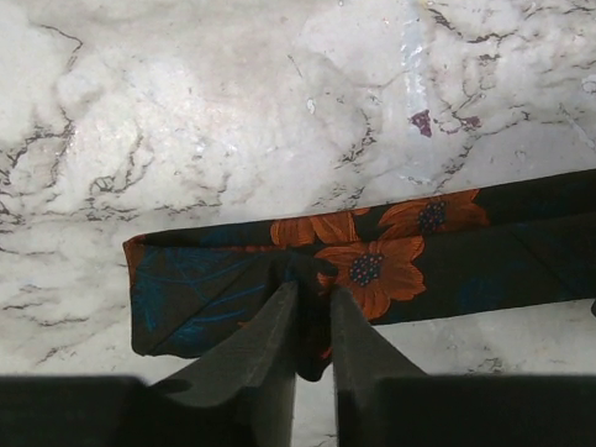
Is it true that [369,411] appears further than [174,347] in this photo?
No

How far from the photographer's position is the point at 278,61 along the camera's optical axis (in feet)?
0.54

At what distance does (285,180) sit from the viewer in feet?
0.56

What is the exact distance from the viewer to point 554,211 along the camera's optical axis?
0.536ft

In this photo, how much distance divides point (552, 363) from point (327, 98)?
5.14 inches

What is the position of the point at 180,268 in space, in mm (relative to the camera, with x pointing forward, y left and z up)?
(152, 36, -14)

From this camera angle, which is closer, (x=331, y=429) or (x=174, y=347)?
(x=174, y=347)

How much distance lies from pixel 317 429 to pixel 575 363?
103mm

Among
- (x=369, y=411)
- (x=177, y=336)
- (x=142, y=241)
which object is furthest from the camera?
(x=142, y=241)

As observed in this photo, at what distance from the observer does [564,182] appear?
0.537 feet

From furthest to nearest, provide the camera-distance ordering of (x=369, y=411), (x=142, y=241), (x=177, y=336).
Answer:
(x=142, y=241)
(x=177, y=336)
(x=369, y=411)

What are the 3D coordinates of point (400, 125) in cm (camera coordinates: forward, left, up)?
(16.7, -3.6, 3.4)

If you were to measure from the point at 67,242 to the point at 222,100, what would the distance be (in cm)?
7.5

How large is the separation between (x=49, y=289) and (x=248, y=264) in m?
0.08

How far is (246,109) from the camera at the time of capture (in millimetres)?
168

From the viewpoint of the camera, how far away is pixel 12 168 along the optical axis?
17.4cm

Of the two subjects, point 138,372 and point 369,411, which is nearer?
point 369,411

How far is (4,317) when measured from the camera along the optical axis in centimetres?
18.2

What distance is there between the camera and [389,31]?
0.16 meters

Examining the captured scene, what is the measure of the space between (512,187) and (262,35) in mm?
101

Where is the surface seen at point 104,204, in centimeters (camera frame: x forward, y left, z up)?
(17.5, 6.7, 0.7)

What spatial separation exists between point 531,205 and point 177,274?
0.12 meters

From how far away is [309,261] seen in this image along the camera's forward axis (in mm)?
151
